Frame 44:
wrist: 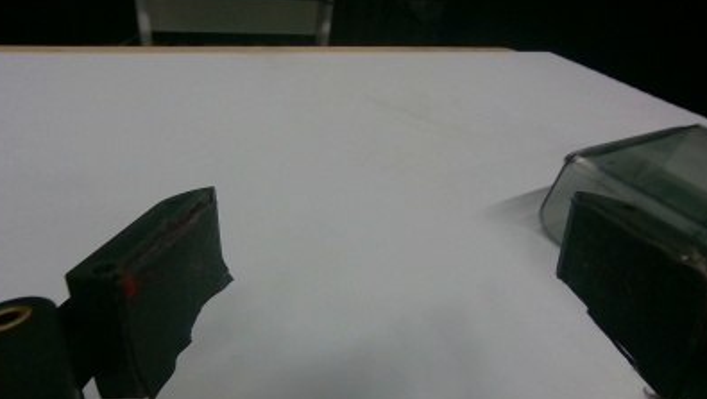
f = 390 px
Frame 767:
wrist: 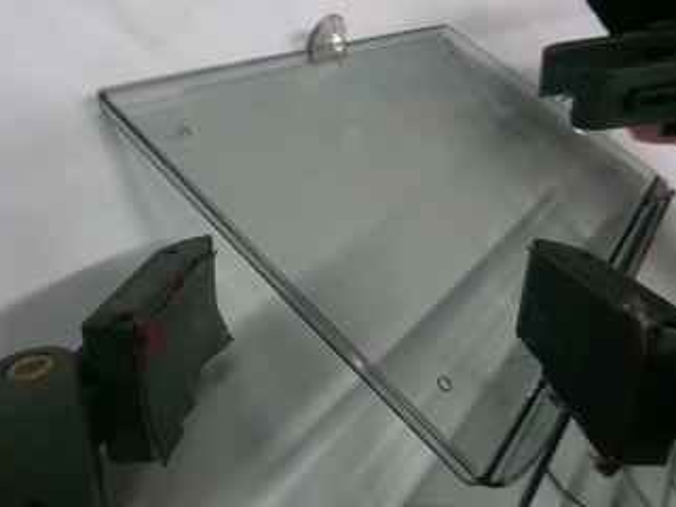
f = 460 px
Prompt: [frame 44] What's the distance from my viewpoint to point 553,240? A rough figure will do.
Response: 224 millimeters

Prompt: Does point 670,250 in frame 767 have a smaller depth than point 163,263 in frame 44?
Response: no

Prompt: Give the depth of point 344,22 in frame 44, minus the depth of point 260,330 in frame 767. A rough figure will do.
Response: 1709 millimeters

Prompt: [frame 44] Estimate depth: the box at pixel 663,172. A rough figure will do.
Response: 314 millimeters

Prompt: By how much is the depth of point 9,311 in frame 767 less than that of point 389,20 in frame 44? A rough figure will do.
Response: 1718 millimeters

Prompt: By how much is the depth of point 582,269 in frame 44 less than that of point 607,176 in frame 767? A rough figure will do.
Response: 190 millimeters

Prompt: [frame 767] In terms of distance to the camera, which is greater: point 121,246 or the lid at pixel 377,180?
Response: the lid at pixel 377,180

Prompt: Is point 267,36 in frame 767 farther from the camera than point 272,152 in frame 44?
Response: no

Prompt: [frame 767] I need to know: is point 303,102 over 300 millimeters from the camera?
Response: no

